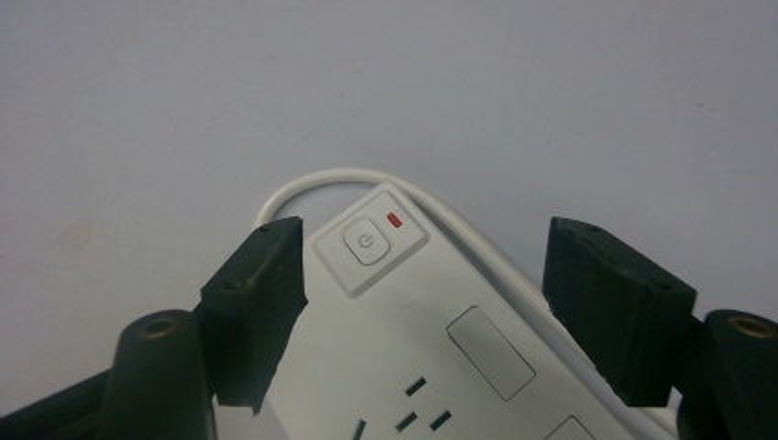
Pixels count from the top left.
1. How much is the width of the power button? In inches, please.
0.7 inches.
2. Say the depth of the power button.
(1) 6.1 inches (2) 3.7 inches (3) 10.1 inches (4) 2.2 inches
(1) 6.1 inches
